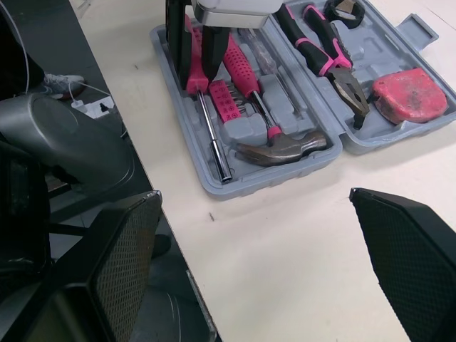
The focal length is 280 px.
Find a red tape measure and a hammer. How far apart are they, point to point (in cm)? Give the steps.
Red tape measure: pixel (410, 95), depth ≈ 24.9 cm
Hammer: pixel (281, 151), depth ≈ 22.9 cm
Gap across the image ≈ 13.1 cm
Depth gap = 24.9 - 22.9 = 2.0 cm
Distance = √(gap across the image² + depth gap²) = √(13.1² + 2.0²) = 13.3 cm
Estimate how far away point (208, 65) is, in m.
0.233
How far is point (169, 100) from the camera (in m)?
0.266
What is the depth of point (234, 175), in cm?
22.6
